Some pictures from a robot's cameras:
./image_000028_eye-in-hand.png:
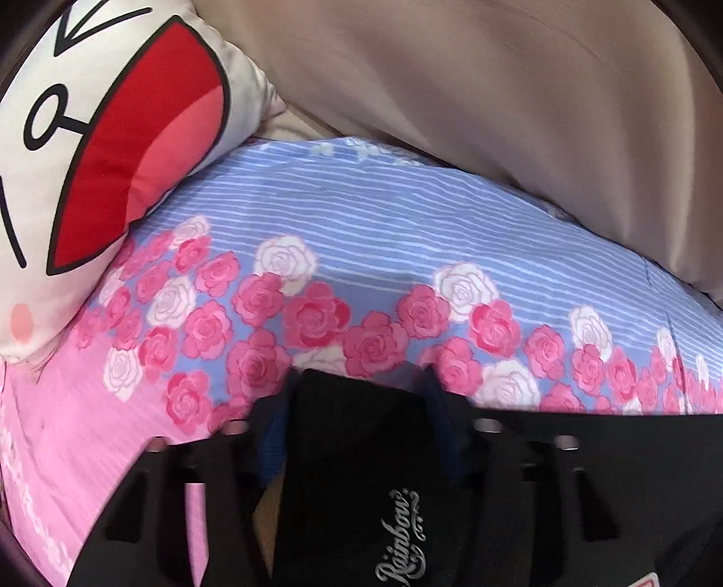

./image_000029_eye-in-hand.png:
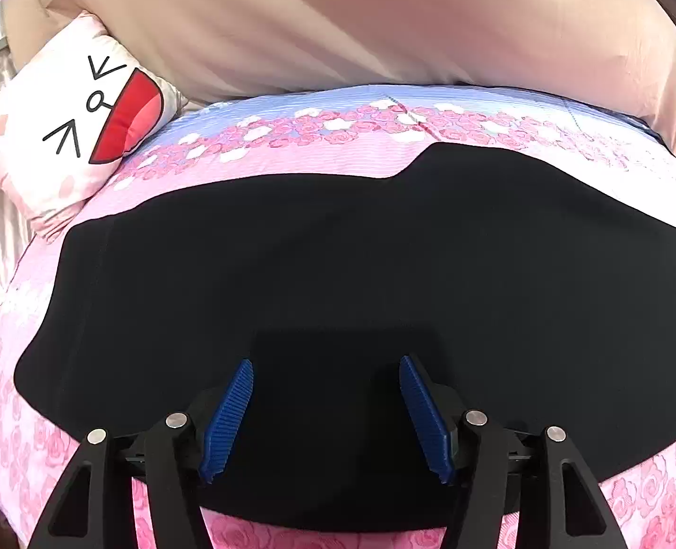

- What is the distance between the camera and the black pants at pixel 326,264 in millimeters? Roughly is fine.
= 155
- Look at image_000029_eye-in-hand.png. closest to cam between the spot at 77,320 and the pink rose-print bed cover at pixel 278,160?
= spot at 77,320
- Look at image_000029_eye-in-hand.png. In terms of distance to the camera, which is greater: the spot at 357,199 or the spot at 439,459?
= spot at 357,199
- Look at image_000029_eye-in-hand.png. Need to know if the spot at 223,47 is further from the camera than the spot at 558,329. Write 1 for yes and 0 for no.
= 1
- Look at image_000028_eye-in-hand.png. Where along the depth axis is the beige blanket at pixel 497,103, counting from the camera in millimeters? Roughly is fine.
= 125
